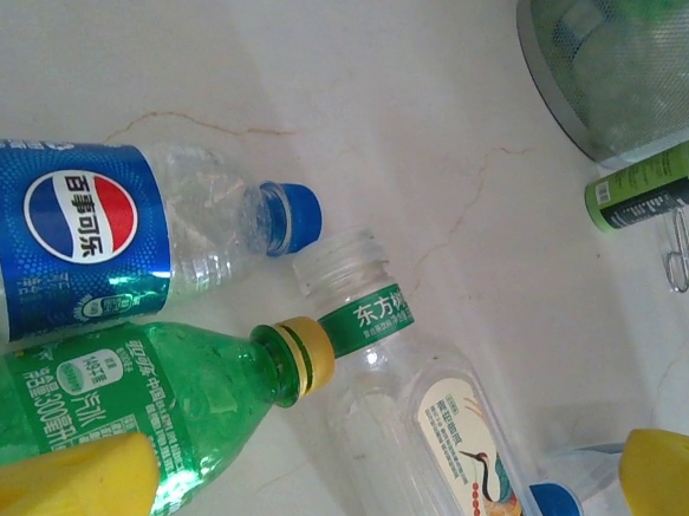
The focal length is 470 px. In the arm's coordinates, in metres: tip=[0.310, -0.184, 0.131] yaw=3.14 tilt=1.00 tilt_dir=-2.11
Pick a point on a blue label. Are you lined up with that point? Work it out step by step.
Blue label: at (85, 250)
Spot straight below the gripper: (251, 457)
Offset right in the image ≈ -0.056 m
Offset up in the image ≈ 0.052 m
Image right, in the arm's axes = (cos(yaw), sin(yaw)) = (cos(3.14), sin(3.14)) = (-1.000, 0.002)
Image up, in the arm's axes = (-sin(yaw), cos(yaw)) = (-0.002, -1.000)
Move = offset right × image right + offset up × image up = -0.056 × (-1.000, 0.002) + 0.052 × (-0.002, -1.000) = (0.056, -0.052) m
Target = tip + move = (0.310, -0.184) + (0.056, -0.052) = (0.366, -0.236) m
Distance to move = √(0.056² + (-0.052)²) = 0.076 m
Lined up (within 0.02 m)? 0.076 ≥ 0.02, so no
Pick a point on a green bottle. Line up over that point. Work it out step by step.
Green bottle: at (195, 389)
Spot straight below the gripper: (251, 457)
Offset right in the image ≈ -0.022 m
Offset up in the image ≈ 0.018 m
Image right, in the arm's axes = (cos(yaw), sin(yaw)) = (cos(3.14), sin(3.14)) = (-1.000, 0.002)
Image up, in the arm's axes = (-sin(yaw), cos(yaw)) = (-0.002, -1.000)
Move = offset right × image right + offset up × image up = -0.022 × (-1.000, 0.002) + 0.018 × (-0.002, -1.000) = (0.022, -0.018) m
Target = tip + move = (0.310, -0.184) + (0.022, -0.018) = (0.332, -0.202) m
Distance to move = √(0.022² + (-0.018)²) = 0.028 m
Already lined up (within 0.02 m)? 0.028 ≥ 0.02, so no
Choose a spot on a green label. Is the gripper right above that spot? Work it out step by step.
Green label: at (376, 315)
Spot straight below the gripper: (251, 457)
Offset right in the image ≈ 0.047 m
Offset up in the image ≈ 0.053 m
Image right, in the arm's axes = (cos(yaw), sin(yaw)) = (cos(3.14), sin(3.14)) = (-1.000, 0.002)
Image up, in the arm's axes = (-sin(yaw), cos(yaw)) = (-0.002, -1.000)
Move = offset right × image right + offset up × image up = 0.047 × (-1.000, 0.002) + 0.053 × (-0.002, -1.000) = (-0.047, -0.053) m
Target = tip + move = (0.310, -0.184) + (-0.047, -0.053) = (0.263, -0.237) m
Distance to move = √((-0.047)² + (-0.053)²) = 0.071 m
Lined up (within 0.02 m)? 0.071 ≥ 0.02, so no
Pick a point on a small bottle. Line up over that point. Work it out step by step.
Small bottle: at (447, 501)
Spot straight below the gripper: (251, 457)
Offset right in the image ≈ 0.075 m
Offset up in the image ≈ -0.017 m
Image right, in the arm's axes = (cos(yaw), sin(yaw)) = (cos(3.14), sin(3.14)) = (-1.000, 0.002)
Image up, in the arm's axes = (-sin(yaw), cos(yaw)) = (-0.002, -1.000)
Move = offset right × image right + offset up × image up = 0.075 × (-1.000, 0.002) + (-0.017) × (-0.002, -1.000) = (-0.075, 0.017) m
Target = tip + move = (0.310, -0.184) + (-0.075, 0.017) = (0.235, -0.167) m
Distance to move = √((-0.075)² + 0.017²) = 0.077 m
Already lined up (within 0.02 m)? 0.077 ≥ 0.02, so no
